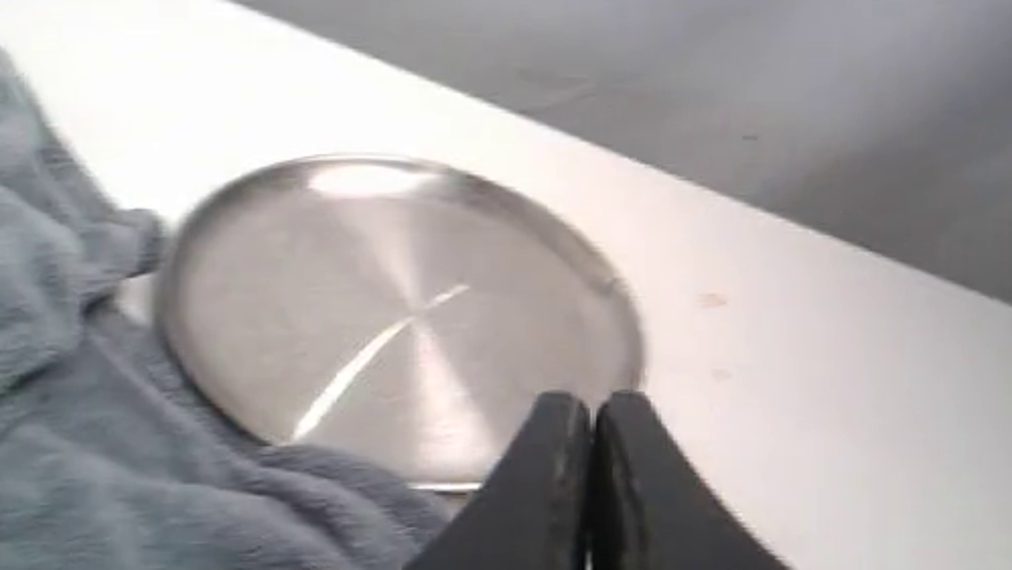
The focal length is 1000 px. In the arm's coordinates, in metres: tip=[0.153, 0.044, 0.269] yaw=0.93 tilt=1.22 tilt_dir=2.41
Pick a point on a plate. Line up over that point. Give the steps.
Plate: pixel (388, 309)
Where the gripper would land: below the picture
Error right in the picture ~ -0.021 m
Error up in the picture ~ 0.324 m
Picture right, in the arm's axes = (cos(yaw), sin(yaw)) = (cos(0.93), sin(0.93)) = (0.598, 0.802)
Picture up, in the arm's axes = (-sin(yaw), cos(yaw)) = (-0.802, 0.598)
Move = error right * picture right + error up * picture up = -0.021 * (0.598, 0.802) + 0.324 * (-0.802, 0.598) = (-0.272, 0.177) m
Target = tip + move = (0.153, 0.044) + (-0.272, 0.177) = (-0.119, 0.221) m
Distance to move = sqrt((-0.272)**2 + 0.177**2) = 0.325 m
Lined up already (within 0.02 m)? 0.325 >= 0.02, so no
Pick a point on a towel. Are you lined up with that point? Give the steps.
Towel: pixel (71, 463)
Where the gripper would land: below the picture
Error right in the picture ~ -0.129 m
Error up in the picture ~ 0.173 m
Picture right, in the arm's axes = (cos(yaw), sin(yaw)) = (cos(0.93), sin(0.93)) = (0.598, 0.802)
Picture up, in the arm's axes = (-sin(yaw), cos(yaw)) = (-0.802, 0.598)
Move = error right * picture right + error up * picture up = -0.129 * (0.598, 0.802) + 0.173 * (-0.802, 0.598) = (-0.216, 0.000) m
Target = tip + move = (0.153, 0.044) + (-0.216, 0.000) = (-0.063, 0.044) m
Distance to move = sqrt((-0.216)**2 + 0.000**2) = 0.216 m
Lined up (within 0.02 m)? 0.216 >= 0.02, so no
